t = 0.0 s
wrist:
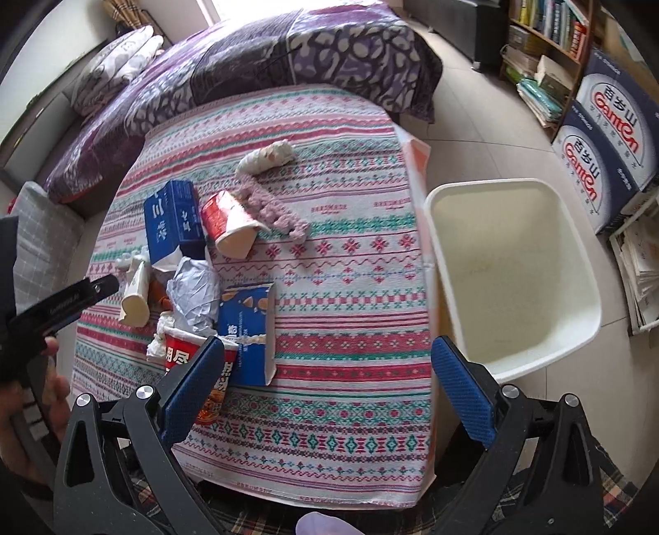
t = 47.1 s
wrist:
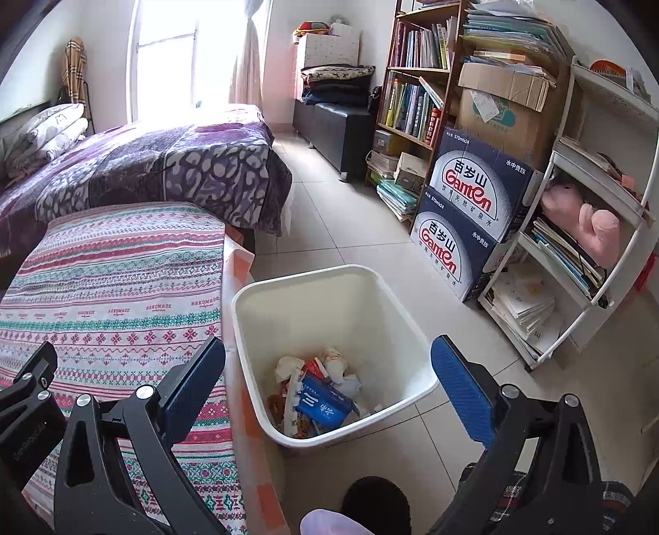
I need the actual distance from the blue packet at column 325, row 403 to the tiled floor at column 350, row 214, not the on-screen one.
About 815 mm

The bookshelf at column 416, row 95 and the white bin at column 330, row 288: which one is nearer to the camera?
The white bin

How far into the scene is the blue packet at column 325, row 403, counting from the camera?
About 393 mm

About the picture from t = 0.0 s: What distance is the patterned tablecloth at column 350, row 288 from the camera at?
About 221 mm

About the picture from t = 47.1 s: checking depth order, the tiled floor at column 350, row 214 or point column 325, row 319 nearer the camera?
Point column 325, row 319

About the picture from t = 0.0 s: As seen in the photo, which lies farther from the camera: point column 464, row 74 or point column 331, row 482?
Point column 464, row 74

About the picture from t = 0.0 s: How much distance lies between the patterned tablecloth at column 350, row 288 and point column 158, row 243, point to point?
About 210 mm

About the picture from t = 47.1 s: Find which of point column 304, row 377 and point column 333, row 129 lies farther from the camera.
Point column 333, row 129

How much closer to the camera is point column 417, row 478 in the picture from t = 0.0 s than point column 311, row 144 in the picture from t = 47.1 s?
1673 mm

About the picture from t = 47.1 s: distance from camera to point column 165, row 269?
About 327 mm

